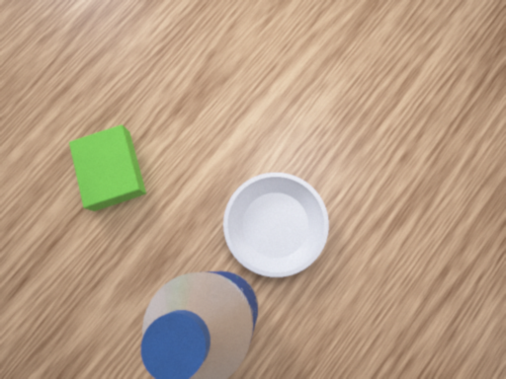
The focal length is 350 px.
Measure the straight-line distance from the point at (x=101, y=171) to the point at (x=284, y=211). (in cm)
18.0
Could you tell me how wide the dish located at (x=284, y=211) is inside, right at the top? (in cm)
8.9
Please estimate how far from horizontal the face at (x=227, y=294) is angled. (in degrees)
59
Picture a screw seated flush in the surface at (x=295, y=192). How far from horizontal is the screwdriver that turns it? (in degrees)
49
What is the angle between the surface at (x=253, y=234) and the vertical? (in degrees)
90
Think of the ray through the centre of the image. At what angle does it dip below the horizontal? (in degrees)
77
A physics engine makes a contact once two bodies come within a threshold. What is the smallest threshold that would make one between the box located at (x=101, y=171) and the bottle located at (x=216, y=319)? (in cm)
10.1
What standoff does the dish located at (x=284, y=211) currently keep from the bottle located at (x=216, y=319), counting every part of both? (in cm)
1.0
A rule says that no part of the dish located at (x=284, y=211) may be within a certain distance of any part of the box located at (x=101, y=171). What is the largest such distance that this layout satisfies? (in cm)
8.4
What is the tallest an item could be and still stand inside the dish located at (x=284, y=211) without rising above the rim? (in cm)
1.3
